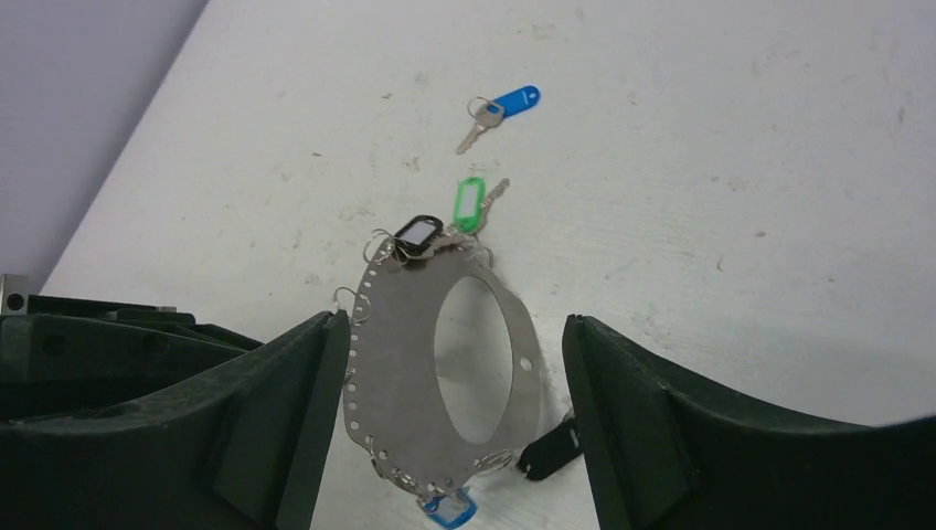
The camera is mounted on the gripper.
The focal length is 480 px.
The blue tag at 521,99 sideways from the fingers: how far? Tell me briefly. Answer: Looks like 5.0 cm to the right.
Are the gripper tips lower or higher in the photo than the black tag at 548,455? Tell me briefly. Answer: The gripper tips are higher in the photo.
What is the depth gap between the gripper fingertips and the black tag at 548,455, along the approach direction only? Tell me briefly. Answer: 1.3 cm along the approach axis.
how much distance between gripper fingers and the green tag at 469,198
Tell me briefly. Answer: 24.1 cm, roughly.
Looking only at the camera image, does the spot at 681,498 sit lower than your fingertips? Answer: Yes.
